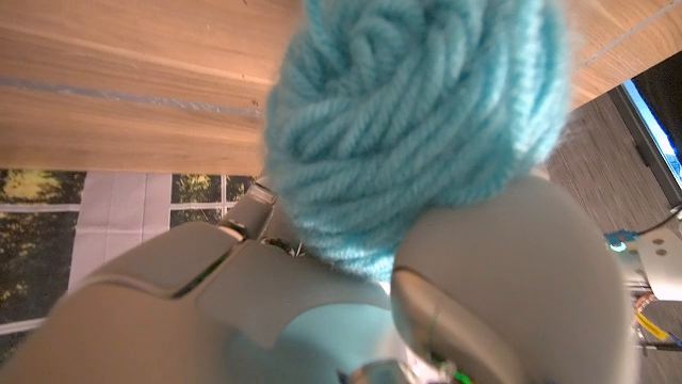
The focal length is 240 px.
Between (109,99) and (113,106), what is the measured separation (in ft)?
0.05

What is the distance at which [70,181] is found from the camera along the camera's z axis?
50.2 cm

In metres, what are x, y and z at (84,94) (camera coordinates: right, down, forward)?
(-0.387, -0.145, 0.351)

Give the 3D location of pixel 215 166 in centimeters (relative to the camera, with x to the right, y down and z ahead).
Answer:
(-32.9, -7.8, 60.0)

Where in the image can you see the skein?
(416, 117)

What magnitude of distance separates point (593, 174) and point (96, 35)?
6.947ft

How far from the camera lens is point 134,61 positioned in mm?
321

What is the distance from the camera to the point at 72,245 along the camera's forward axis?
0.47 m

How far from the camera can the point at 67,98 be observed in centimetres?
35.2

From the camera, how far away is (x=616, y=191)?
1.38 meters

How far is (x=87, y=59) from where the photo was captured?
1.008 feet

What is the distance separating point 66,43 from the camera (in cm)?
28.7

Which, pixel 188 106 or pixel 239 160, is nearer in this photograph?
pixel 188 106

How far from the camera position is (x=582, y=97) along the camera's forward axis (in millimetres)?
615

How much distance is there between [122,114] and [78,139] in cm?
11.6

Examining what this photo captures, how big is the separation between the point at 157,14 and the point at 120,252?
1.503 ft

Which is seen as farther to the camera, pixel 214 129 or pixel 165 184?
pixel 165 184

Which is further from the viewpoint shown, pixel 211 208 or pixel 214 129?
pixel 211 208
